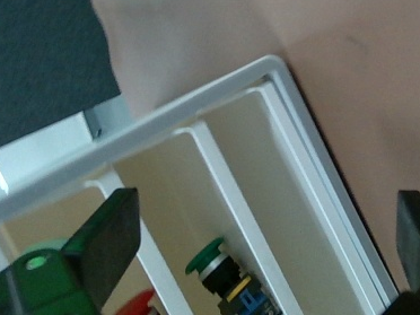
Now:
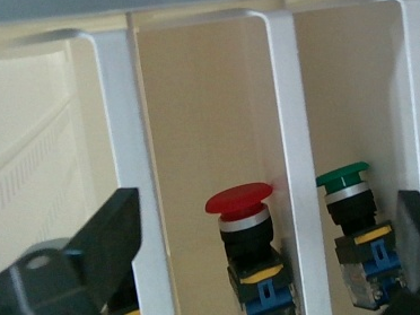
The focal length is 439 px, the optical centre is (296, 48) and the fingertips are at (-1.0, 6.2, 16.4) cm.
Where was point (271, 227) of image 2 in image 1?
out of view
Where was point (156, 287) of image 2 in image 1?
out of view
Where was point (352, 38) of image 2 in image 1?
[176, 154]
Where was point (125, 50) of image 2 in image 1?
out of view
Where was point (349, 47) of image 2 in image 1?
[176, 161]
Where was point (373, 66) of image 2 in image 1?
[195, 171]
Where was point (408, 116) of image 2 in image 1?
[225, 200]
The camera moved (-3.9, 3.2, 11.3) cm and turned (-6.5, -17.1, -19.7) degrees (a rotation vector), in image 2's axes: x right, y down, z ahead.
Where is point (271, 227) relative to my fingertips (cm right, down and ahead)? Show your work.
Match in image 1: out of view, so can't triangulate
Depth by eye ≈ 24.2 cm
Right of the camera = (x - centre x) · depth / focal length = (271 - 296) · 24.2 / 439 = -1.4 cm
Down from the camera = (y - centre y) · depth / focal length = (227 - 48) · 24.2 / 439 = 9.9 cm
From the fingertips = (right, down, depth) - fingertips = (-1.4, 9.9, 24.2) - (-1.0, 6.2, 16.4) = (-0.4, 3.7, 7.8) cm
Would closing now pinch that exact spot? no
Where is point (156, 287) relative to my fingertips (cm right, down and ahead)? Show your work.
Match in image 1: out of view, so can't triangulate
Depth by eye ≈ 16.4 cm
Right of the camera = (x - centre x) · depth / focal length = (156 - 296) · 16.4 / 439 = -5.2 cm
Down from the camera = (y - centre y) · depth / focal length = (287 - 48) · 16.4 / 439 = 8.9 cm
From the fingertips = (right, down, depth) - fingertips = (-5.2, 8.9, 16.4) - (-1.0, 6.2, 16.4) = (-4.2, 2.7, 0.0) cm
Would closing now pinch that exact spot? no
